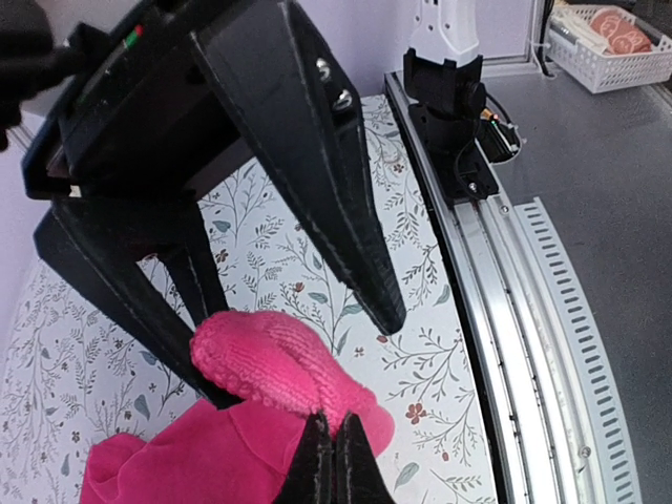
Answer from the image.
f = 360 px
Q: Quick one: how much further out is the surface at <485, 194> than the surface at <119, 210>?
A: 29.3 cm
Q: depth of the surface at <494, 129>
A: 45.2 cm
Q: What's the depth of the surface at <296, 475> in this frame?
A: 6.3 cm
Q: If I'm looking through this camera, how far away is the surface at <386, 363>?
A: 32.4 cm
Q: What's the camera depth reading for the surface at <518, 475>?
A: 23.9 cm
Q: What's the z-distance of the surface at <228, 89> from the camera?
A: 6.4 cm
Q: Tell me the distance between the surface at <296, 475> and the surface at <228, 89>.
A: 7.9 cm
